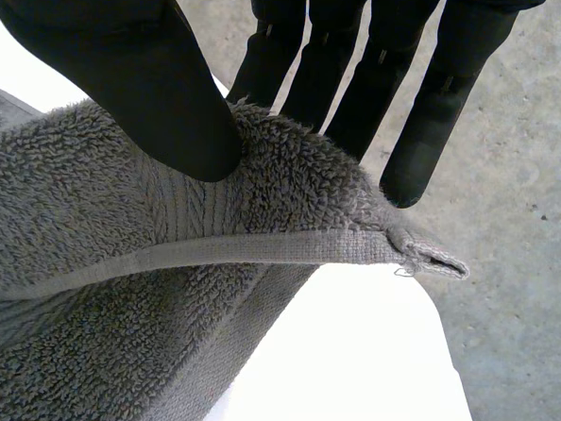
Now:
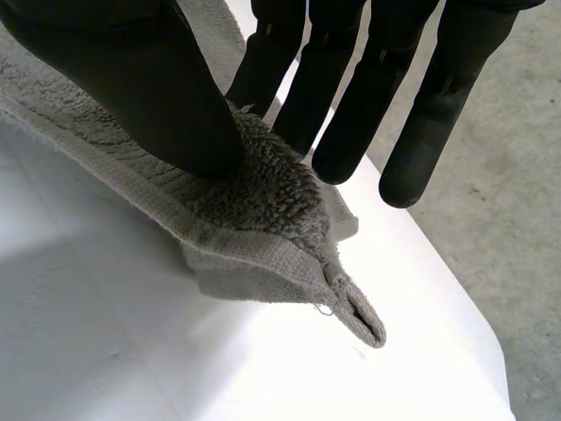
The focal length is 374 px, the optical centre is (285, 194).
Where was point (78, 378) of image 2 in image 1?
out of view
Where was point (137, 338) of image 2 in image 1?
out of view
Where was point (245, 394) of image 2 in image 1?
out of view
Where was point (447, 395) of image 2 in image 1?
[390, 374]
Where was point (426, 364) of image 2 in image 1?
[363, 346]
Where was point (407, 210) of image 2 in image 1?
hidden
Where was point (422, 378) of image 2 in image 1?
[360, 362]
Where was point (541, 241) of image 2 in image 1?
[455, 193]
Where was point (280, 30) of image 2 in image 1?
on the gripper
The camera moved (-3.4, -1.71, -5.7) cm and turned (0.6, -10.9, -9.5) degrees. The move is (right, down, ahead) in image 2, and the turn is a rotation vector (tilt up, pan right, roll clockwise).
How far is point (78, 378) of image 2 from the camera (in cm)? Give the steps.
Match in image 1: out of view, so can't triangulate
Estimated depth ≈ 15.1 cm
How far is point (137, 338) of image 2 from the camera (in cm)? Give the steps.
Match in image 1: out of view, so can't triangulate
Estimated depth ≈ 17.7 cm
